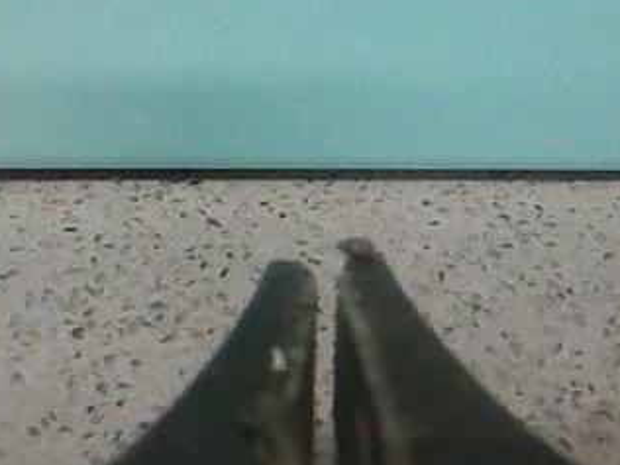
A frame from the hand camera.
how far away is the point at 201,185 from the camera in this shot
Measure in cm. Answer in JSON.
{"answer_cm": 19.9}
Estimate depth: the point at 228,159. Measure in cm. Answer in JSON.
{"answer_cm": 19.6}
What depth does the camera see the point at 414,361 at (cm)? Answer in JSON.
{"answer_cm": 8.8}
